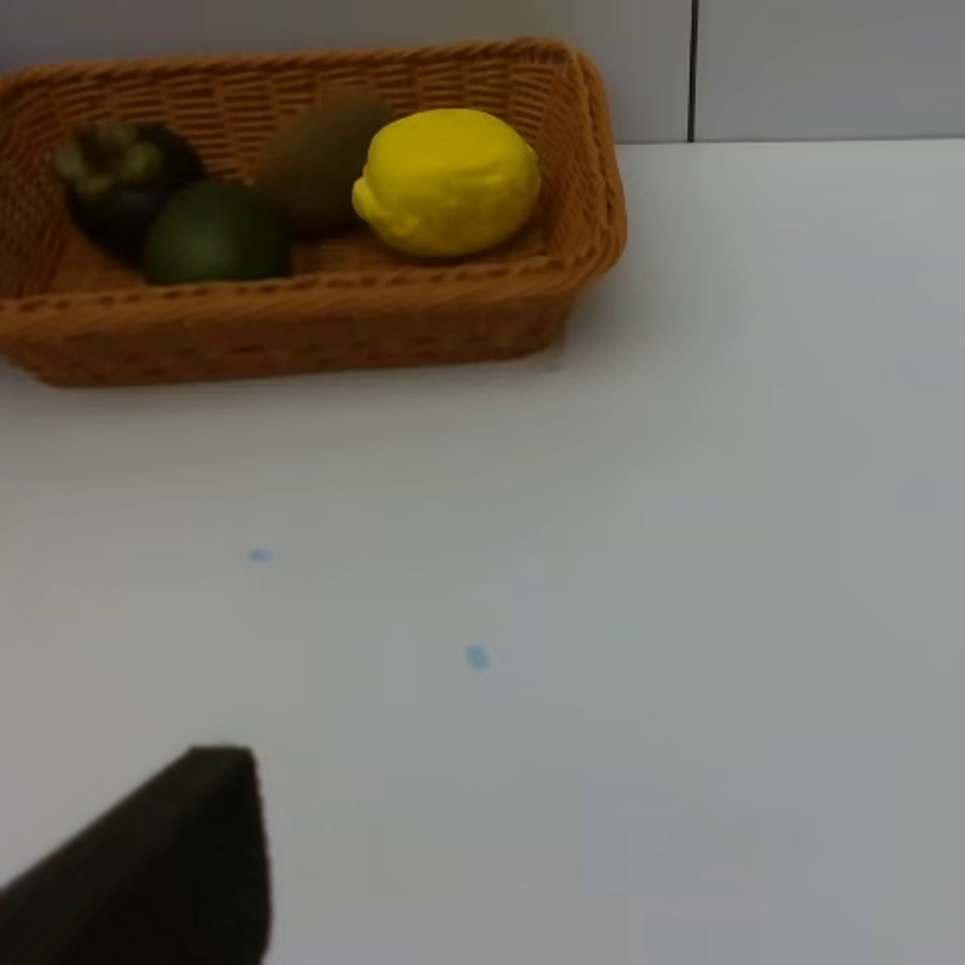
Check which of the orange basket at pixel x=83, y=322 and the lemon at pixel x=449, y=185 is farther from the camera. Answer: Looks like the lemon.
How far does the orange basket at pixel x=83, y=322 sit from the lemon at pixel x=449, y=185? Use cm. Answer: Best guess: 16.4 centimeters.
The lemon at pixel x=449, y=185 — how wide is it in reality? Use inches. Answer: It measures about 3.3 inches.
